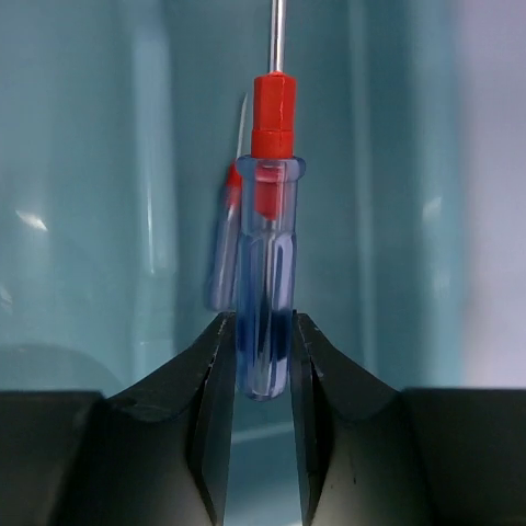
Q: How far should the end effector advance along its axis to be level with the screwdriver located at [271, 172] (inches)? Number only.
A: 0.6
